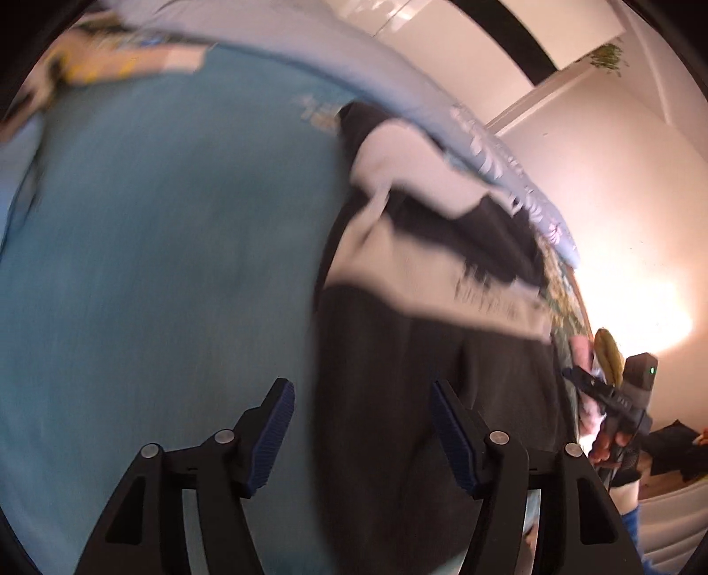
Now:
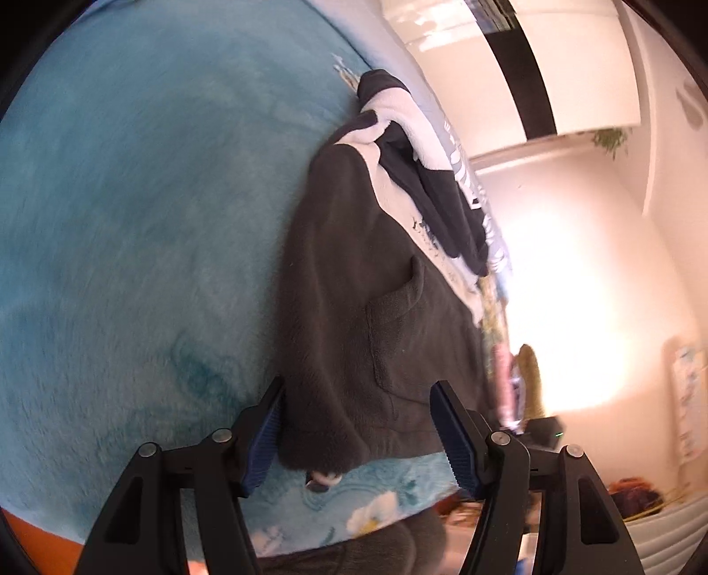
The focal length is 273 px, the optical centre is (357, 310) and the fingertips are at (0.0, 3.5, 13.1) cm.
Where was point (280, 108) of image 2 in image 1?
[253, 243]
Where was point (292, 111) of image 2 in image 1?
[268, 235]
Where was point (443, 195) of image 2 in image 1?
[480, 232]
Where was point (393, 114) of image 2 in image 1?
[389, 176]
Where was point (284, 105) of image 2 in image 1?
[257, 233]
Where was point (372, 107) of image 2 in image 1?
[362, 169]
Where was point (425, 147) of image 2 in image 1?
[440, 196]
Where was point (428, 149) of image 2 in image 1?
[445, 197]
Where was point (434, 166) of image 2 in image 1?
[458, 214]
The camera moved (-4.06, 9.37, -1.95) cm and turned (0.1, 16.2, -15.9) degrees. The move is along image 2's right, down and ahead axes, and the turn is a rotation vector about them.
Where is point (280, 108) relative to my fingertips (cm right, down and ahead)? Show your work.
Same point in image 1: (253, 243)
Lens distortion: too large to triangulate
Estimated depth: about 17.5 cm
Right of the camera: about -6.4 cm
Down from the camera: about -16.9 cm
Offset = (right, down, depth) - fingertips = (-6.4, -16.9, 17.5) - (0.0, 3.5, 13.1) = (-6.4, -20.4, 4.4) cm
If I closed now, would that point be between the fingertips? no
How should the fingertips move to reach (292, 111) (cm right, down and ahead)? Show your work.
Same point in image 1: (268, 235)
Lens distortion: too large to triangulate
Estimated depth: about 18.6 cm
Right of the camera: about -5.7 cm
Down from the camera: about -17.4 cm
Offset = (right, down, depth) - fingertips = (-5.7, -17.4, 18.6) - (0.0, 3.5, 13.1) = (-5.7, -20.9, 5.5) cm
If I closed now, would that point be between the fingertips? no
